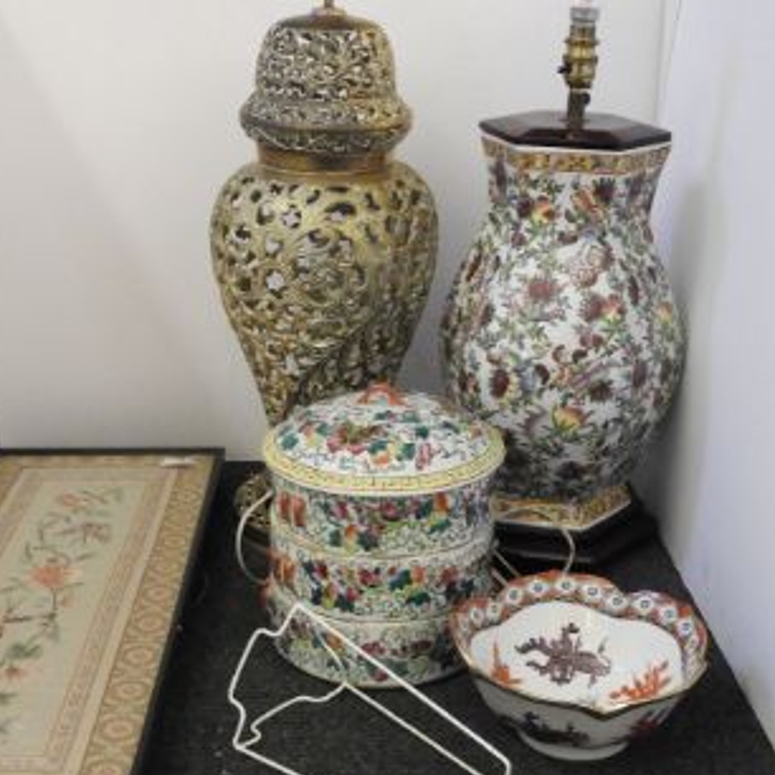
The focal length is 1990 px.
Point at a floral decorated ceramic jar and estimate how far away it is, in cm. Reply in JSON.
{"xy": [568, 317], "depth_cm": 179.5}
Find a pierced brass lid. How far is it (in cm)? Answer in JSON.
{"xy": [325, 87], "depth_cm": 180.3}
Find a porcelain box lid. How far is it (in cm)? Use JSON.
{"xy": [383, 444], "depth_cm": 168.6}
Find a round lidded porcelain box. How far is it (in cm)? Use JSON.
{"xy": [378, 528], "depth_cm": 166.9}
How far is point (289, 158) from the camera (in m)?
1.83
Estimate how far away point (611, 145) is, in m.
1.76
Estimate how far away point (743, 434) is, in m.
1.71
